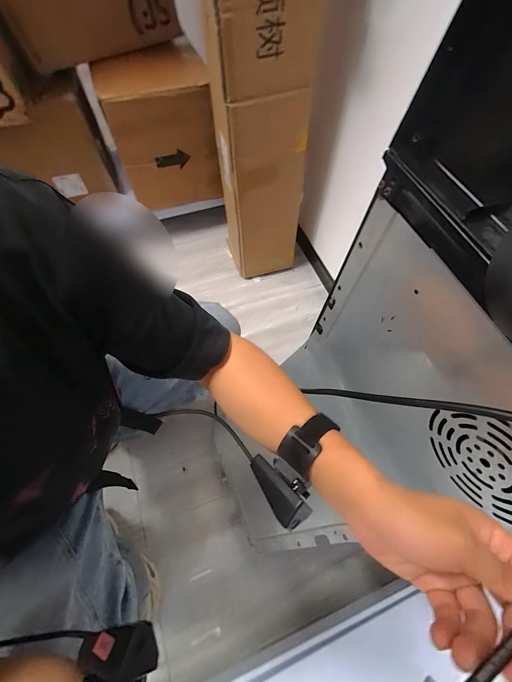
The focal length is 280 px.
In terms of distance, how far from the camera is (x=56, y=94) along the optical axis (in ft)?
2.523

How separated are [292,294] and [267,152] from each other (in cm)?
46.9

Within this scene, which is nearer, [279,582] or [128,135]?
[279,582]

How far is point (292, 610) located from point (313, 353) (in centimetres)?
62.4

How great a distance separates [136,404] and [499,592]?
1.715 ft

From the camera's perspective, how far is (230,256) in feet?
3.574

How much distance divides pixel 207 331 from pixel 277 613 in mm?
727

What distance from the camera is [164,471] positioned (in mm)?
761

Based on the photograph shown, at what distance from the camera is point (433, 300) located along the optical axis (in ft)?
1.084

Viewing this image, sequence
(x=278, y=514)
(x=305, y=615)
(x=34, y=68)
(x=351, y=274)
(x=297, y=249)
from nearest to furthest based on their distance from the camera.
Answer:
1. (x=278, y=514)
2. (x=351, y=274)
3. (x=305, y=615)
4. (x=34, y=68)
5. (x=297, y=249)

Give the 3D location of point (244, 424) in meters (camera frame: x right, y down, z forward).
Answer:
(-0.012, 0.094, 0.319)

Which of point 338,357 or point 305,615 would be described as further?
point 305,615

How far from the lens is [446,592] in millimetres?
202

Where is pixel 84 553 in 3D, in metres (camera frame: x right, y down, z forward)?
(-0.229, 0.284, 0.379)

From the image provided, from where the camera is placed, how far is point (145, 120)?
80.3 cm

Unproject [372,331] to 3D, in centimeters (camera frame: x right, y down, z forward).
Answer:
(16.9, -1.3, 41.2)

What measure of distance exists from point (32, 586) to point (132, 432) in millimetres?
361

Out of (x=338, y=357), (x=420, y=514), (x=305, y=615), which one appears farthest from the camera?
(x=305, y=615)

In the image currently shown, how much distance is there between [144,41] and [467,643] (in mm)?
1236

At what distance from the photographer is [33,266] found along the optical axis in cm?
18.7

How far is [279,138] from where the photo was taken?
65.8 cm

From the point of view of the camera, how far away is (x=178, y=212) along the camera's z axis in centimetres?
106.1

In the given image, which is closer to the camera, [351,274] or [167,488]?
[351,274]
